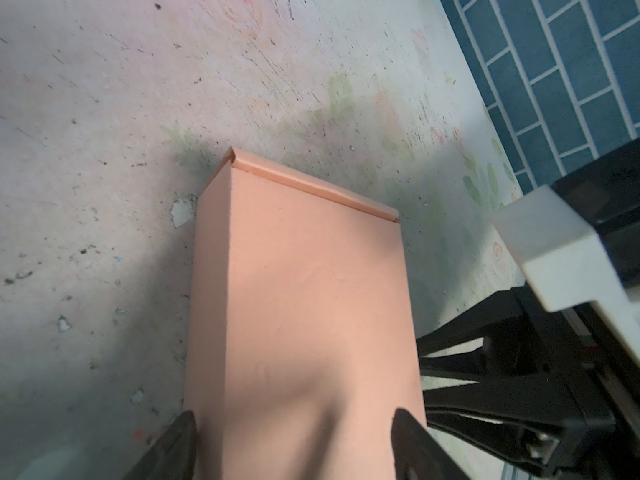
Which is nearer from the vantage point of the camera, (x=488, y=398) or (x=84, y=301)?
(x=84, y=301)

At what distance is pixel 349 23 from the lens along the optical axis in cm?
28.2

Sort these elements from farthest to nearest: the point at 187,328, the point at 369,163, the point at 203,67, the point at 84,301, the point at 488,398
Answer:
1. the point at 369,163
2. the point at 203,67
3. the point at 488,398
4. the point at 187,328
5. the point at 84,301

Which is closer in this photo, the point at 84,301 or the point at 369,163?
the point at 84,301

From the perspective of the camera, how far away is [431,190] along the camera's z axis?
1.007 feet

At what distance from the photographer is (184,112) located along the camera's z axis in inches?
5.65

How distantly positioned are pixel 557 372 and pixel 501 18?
1.910 feet

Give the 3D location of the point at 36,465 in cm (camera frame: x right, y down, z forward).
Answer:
(-9.0, 6.6, 7.6)

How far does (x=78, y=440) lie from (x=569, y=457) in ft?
0.667

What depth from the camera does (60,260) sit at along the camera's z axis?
0.094 m

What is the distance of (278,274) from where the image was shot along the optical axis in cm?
10.4

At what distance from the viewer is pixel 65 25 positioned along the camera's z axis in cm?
11.8

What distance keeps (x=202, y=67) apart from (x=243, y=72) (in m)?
0.027

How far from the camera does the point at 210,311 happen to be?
0.326 ft

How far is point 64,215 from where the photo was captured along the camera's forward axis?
0.099 meters

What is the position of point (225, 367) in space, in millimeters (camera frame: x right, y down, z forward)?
(-29, 37, 83)

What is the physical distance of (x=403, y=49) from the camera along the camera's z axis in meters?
0.350

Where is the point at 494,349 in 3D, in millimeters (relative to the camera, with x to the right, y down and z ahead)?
(101, 60, 171)

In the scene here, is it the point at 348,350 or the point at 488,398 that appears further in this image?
the point at 488,398

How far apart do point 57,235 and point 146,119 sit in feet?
0.207

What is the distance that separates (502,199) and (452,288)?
0.805 ft

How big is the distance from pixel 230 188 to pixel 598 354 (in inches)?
6.74

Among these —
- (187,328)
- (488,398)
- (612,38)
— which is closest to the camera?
(187,328)
